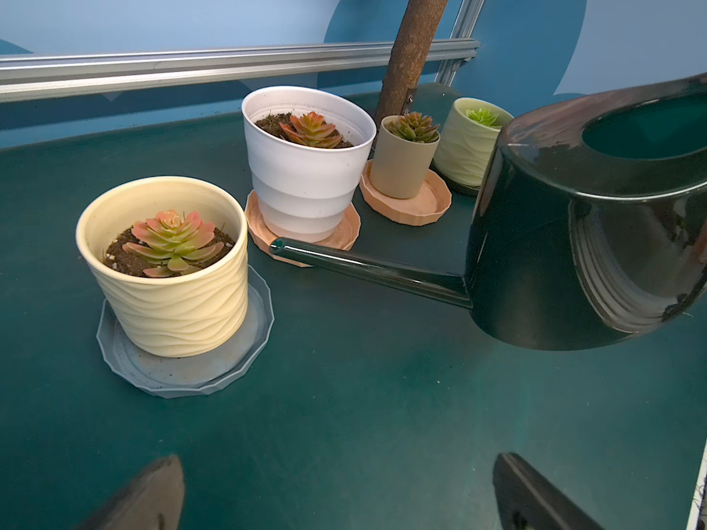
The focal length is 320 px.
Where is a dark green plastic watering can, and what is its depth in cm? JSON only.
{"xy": [608, 224], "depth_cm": 15.5}
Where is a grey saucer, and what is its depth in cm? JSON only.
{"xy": [184, 381], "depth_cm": 24.9}
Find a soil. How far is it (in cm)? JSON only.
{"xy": [123, 261], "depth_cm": 22.6}
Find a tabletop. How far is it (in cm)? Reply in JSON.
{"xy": [384, 413], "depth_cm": 27.0}
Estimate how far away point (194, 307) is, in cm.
21.7
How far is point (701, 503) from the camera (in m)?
0.277
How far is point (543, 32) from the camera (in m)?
0.638
